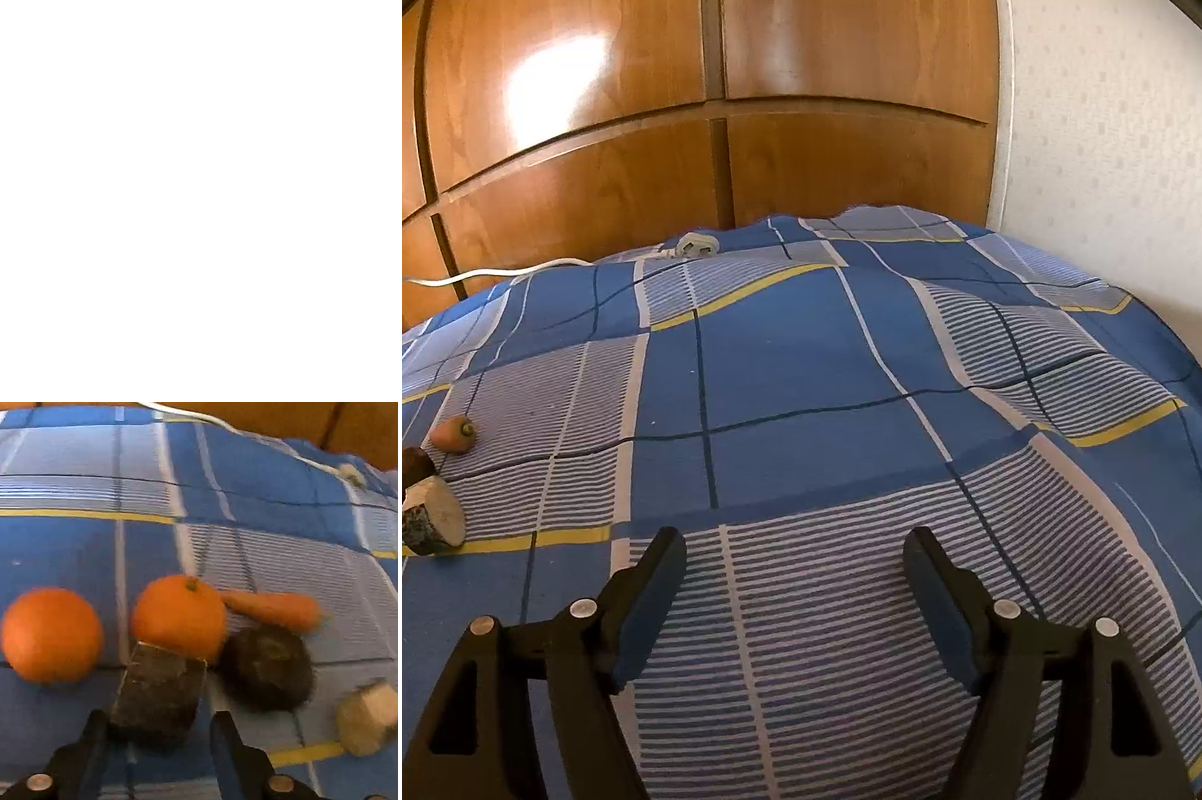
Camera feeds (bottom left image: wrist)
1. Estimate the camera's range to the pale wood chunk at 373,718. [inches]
It's 4.9 in away.
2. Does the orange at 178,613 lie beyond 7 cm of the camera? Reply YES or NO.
YES
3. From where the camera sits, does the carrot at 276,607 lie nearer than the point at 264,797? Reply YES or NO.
NO
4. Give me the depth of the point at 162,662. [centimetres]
The depth is 12.1 cm.
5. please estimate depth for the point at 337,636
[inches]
Maybe 7.5 in.
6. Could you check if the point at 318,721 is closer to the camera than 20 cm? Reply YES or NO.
YES
